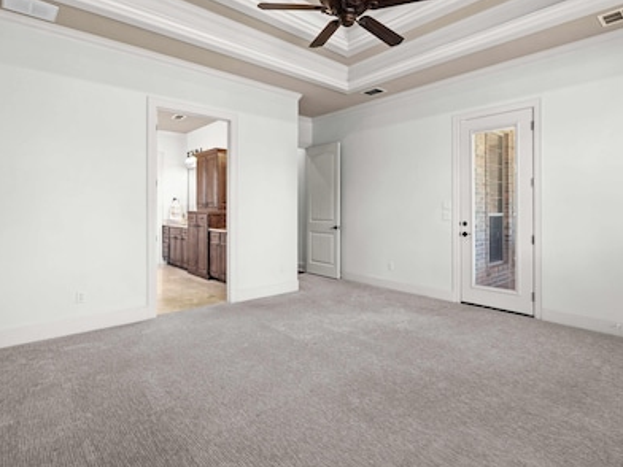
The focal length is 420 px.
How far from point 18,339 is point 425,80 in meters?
4.90

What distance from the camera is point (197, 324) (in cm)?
428

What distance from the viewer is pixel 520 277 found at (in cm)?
439

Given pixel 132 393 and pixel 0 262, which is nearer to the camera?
pixel 132 393

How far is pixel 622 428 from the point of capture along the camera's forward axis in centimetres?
212

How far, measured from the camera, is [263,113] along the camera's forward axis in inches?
215

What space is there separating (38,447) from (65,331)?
2.06 meters

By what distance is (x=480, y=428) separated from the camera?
219 cm

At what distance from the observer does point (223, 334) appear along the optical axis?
3967mm

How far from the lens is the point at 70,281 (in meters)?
4.08

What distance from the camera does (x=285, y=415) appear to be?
7.94 ft

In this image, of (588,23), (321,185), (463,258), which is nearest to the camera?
(588,23)

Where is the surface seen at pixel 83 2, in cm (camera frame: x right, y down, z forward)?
(-177, -182, 343)

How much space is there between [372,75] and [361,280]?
295 cm

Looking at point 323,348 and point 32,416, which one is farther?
point 323,348

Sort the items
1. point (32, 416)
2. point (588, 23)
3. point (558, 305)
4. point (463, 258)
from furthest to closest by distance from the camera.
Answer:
point (463, 258), point (558, 305), point (588, 23), point (32, 416)

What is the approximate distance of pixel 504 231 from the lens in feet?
15.0

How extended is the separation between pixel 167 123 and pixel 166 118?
37 centimetres

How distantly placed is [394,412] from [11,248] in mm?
3417

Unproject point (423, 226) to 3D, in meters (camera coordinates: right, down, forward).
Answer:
(1.49, -0.10, 5.40)

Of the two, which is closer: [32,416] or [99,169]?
[32,416]

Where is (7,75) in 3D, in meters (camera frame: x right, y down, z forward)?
(-2.52, -1.32, 3.72)

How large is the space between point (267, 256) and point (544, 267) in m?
3.30
